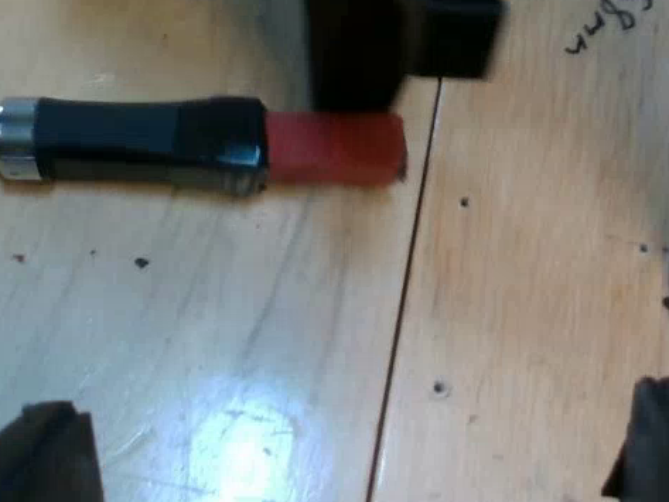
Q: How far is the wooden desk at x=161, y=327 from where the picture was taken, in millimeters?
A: 271
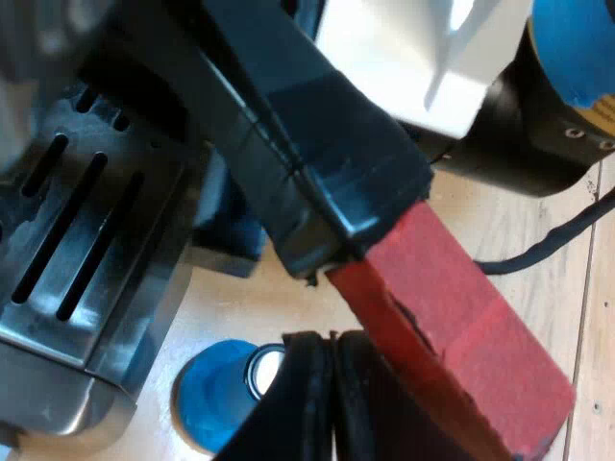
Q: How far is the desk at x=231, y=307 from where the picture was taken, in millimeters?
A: 284
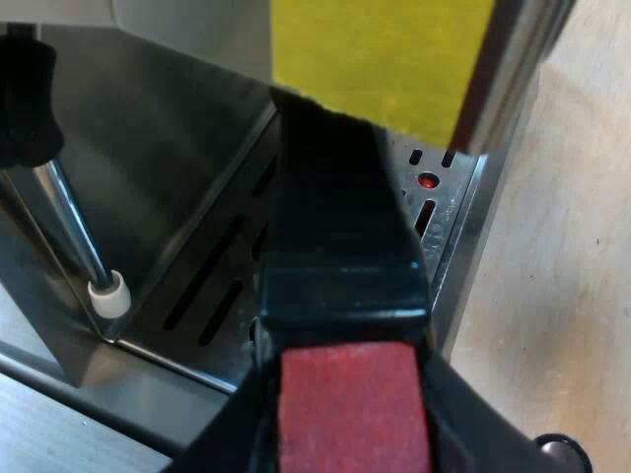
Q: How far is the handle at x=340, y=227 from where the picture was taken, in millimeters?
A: 91
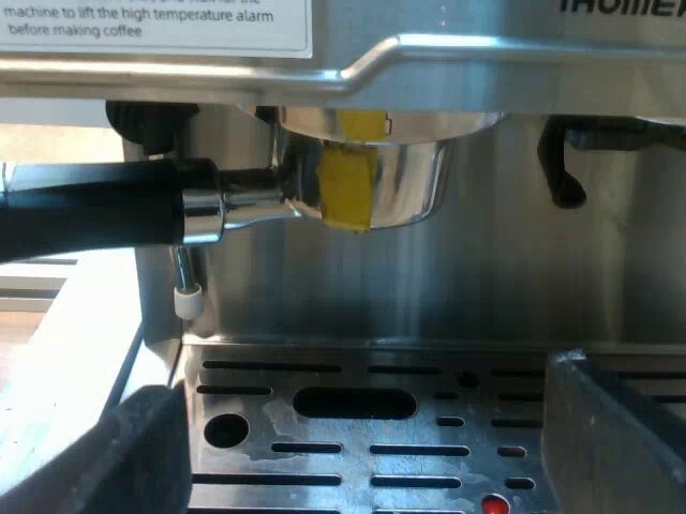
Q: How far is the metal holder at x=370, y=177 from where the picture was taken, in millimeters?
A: 190
